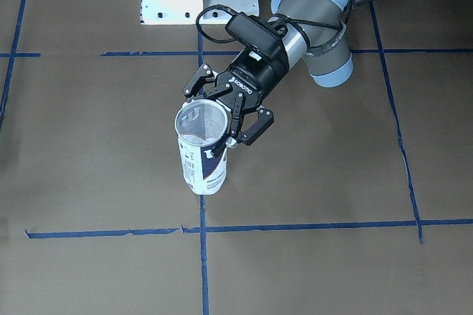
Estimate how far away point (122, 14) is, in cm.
102.5
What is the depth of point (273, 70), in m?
0.678
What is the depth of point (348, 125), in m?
0.940
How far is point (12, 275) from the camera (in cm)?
78.5
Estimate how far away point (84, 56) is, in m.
0.979
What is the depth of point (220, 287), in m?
0.792
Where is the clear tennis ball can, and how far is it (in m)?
(201, 123), 0.739 m
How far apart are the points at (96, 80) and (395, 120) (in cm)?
62.6
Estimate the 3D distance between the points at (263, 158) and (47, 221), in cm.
41.5
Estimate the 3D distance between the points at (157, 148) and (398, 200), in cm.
47.5
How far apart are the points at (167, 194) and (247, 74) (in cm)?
29.7
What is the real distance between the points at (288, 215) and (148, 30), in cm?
51.7
